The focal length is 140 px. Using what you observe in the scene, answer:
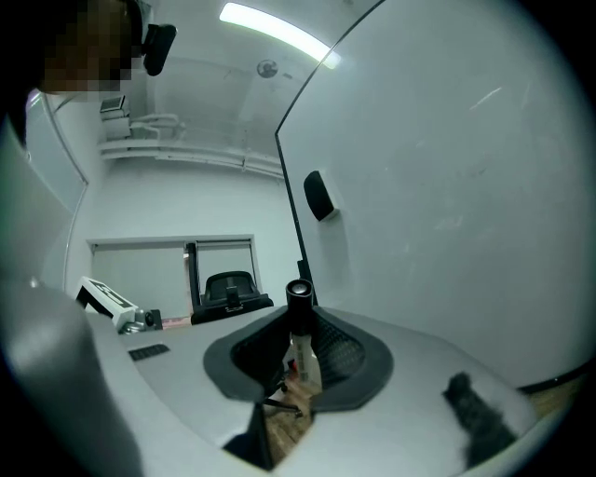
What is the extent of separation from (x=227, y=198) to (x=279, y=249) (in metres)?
1.060

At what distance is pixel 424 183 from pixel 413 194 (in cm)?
2.1

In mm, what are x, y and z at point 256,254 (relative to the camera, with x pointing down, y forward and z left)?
(213, 1866, 611)

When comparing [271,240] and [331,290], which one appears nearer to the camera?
[331,290]

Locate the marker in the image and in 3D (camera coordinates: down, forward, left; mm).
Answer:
[300,326], at (66, 97, 1)

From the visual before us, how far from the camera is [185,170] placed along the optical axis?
5.149 ft

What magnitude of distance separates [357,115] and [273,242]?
1.934m

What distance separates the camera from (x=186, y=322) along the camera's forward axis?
1245mm

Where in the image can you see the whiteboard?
[447, 186]

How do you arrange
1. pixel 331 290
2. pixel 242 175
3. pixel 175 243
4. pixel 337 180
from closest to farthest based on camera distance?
1. pixel 337 180
2. pixel 331 290
3. pixel 175 243
4. pixel 242 175

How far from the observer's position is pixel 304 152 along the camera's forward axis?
0.373m

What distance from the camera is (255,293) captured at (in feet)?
2.796

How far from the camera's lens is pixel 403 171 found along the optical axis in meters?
0.173

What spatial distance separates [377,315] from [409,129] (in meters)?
0.315

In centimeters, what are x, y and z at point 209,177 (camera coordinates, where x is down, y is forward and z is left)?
(-91.0, 176.1, 134.2)

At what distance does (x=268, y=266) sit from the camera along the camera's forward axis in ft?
6.262

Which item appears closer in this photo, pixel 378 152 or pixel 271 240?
pixel 378 152

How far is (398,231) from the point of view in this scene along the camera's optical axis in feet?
0.624

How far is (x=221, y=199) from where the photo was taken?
1.783m
